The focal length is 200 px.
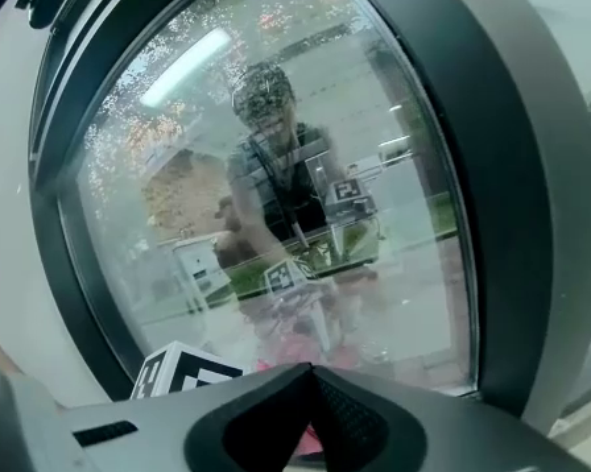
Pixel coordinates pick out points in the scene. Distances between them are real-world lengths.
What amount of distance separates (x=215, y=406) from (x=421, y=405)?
0.07 m

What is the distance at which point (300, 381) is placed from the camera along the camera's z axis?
0.08 metres

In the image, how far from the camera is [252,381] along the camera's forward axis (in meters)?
0.07

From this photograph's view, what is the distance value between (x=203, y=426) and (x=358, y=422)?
0.183ft

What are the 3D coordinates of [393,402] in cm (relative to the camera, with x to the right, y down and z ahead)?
(3.5, 5.9, 5.1)

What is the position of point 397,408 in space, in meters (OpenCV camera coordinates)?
(0.035, 0.059, 0.048)

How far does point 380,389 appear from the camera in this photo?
0.203 feet

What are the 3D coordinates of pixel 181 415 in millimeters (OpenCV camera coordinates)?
(-39, 56, 45)

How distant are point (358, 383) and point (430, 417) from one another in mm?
35

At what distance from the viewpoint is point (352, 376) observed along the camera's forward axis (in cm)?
7.8

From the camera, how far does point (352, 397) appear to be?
2.31 inches

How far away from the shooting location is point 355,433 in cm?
5.3

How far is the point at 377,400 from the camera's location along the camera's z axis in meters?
0.05

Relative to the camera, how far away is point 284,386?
70 millimetres

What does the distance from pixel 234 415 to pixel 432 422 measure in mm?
64

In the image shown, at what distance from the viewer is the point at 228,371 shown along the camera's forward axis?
5.51 inches
